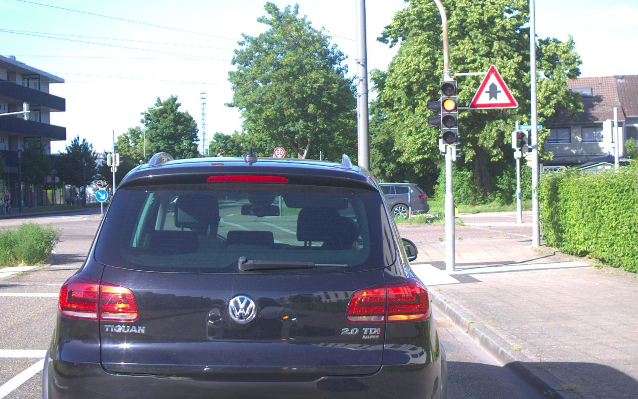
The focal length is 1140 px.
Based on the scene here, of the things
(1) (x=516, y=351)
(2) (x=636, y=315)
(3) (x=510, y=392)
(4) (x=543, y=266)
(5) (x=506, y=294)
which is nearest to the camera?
(3) (x=510, y=392)

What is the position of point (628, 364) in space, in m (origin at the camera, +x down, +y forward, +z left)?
(1.33, 9.05, -2.48)

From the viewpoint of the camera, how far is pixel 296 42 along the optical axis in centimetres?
6701

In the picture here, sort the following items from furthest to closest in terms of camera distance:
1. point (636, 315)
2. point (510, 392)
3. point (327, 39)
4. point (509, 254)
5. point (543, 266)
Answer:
point (327, 39)
point (509, 254)
point (543, 266)
point (636, 315)
point (510, 392)

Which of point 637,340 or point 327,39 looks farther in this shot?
point 327,39

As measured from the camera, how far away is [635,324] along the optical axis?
1148cm

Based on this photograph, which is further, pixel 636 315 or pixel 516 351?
pixel 636 315

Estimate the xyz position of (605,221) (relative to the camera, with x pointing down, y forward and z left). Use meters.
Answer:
(0.44, 19.00, -4.81)

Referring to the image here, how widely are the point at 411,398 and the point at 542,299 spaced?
9922 mm

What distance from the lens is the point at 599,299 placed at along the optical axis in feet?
46.0

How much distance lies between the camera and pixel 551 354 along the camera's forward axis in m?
9.83

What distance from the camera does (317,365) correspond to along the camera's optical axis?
4.70 m

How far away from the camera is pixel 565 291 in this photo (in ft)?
50.1

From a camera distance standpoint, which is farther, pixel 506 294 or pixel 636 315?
pixel 506 294

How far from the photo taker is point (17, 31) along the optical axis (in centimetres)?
1951

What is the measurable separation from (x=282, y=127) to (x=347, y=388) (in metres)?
63.9

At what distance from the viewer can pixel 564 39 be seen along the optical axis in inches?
2043

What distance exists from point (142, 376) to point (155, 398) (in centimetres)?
11

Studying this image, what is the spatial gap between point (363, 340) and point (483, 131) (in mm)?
45444

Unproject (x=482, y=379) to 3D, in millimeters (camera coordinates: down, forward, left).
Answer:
(1494, 9303, -1356)

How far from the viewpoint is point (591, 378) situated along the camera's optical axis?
28.0 ft

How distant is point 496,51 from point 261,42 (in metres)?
22.4

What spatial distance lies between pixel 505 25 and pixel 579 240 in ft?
97.4
